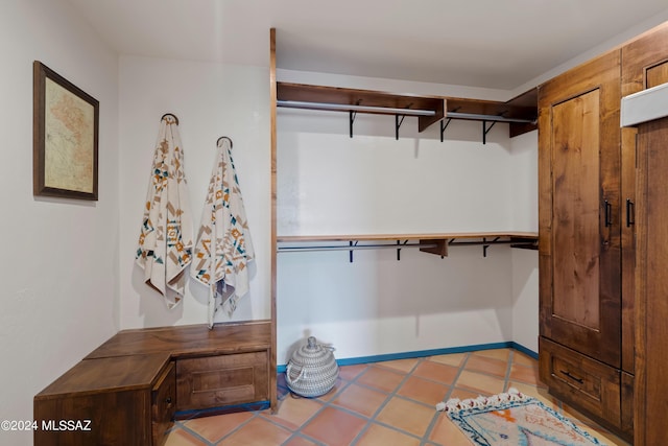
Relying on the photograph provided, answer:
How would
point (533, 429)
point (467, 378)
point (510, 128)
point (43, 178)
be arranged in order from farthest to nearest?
point (510, 128), point (467, 378), point (533, 429), point (43, 178)

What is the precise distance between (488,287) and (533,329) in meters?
0.47

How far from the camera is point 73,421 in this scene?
1.41 meters

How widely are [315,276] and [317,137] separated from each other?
1111mm

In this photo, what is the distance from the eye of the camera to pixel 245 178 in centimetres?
230

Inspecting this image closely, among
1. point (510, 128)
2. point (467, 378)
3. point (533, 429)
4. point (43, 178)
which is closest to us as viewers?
point (43, 178)

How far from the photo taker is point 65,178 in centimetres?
154

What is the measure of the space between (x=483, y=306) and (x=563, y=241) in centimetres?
111

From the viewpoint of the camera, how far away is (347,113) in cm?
246

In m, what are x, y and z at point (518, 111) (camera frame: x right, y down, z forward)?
(1.59, -0.96, 2.61)

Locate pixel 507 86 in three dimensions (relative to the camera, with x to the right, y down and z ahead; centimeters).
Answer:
(157, -123, 273)

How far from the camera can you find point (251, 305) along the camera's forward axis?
2330 millimetres

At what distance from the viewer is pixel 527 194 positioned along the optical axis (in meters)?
2.62

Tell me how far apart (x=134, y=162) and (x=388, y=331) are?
2.37 metres

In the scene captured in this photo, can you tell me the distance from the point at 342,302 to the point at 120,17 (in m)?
2.38

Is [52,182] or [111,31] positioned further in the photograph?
[111,31]

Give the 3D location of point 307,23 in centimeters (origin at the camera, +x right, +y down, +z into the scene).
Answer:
(-16, -121, 184)

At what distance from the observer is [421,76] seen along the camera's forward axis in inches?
100

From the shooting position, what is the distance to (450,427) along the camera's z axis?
1.76 m

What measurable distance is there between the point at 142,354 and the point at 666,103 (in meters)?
2.56

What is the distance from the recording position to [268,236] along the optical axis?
2346 mm

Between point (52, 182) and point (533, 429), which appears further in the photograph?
point (533, 429)

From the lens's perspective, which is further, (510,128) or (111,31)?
(510,128)
